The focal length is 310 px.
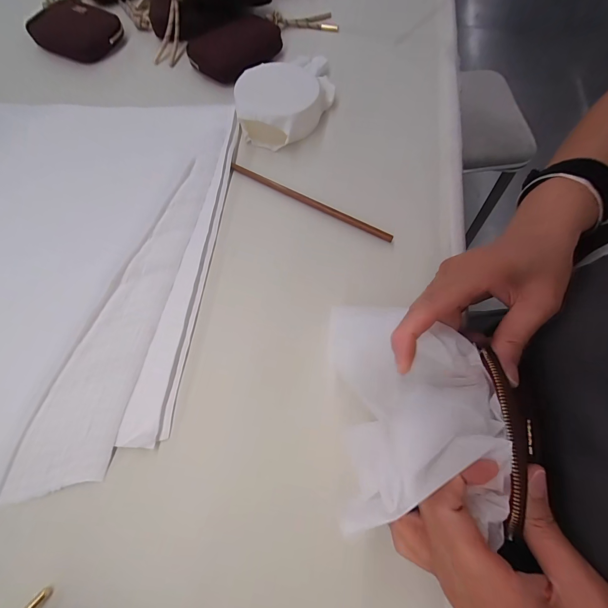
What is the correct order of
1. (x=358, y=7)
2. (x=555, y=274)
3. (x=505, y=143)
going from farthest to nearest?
(x=505, y=143)
(x=358, y=7)
(x=555, y=274)

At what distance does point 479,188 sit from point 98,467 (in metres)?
1.730

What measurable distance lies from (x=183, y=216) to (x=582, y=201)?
0.327 metres

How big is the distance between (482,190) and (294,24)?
1382mm

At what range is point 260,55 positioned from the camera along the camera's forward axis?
407 mm

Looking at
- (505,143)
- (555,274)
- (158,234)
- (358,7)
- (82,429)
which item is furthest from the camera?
(505,143)

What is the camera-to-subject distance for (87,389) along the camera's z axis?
0.235 metres

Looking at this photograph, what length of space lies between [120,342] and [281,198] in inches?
7.96

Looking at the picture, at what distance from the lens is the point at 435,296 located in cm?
18.8

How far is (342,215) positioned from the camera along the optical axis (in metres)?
0.300

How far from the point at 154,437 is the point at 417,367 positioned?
19.7 centimetres

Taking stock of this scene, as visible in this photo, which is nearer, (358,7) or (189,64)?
(189,64)

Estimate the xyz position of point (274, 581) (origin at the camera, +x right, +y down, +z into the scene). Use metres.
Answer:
(-0.025, 0.232, 0.257)

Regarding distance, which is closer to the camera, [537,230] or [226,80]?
[537,230]

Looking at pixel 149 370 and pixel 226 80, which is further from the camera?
pixel 226 80

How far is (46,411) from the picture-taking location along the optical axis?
0.229 metres

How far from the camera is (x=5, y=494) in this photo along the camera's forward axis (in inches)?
8.57

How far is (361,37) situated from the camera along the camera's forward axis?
0.433m

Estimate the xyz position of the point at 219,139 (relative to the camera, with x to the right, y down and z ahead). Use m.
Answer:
(-0.092, -0.178, 0.332)

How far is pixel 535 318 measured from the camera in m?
0.199

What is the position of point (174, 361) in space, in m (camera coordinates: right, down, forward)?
(-0.107, 0.047, 0.253)

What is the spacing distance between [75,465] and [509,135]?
0.966 m

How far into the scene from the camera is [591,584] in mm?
144
